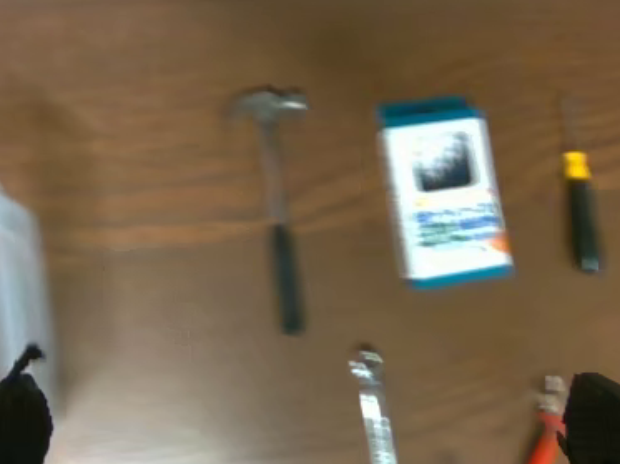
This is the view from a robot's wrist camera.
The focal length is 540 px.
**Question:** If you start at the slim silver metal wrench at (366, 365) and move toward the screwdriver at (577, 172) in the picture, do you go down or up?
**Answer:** Up.

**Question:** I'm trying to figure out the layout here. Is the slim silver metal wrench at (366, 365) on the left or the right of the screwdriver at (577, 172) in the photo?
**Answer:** Left.

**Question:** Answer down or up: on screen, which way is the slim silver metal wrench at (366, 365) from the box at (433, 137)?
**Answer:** Down.

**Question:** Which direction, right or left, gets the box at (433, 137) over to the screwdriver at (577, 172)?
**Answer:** Right.

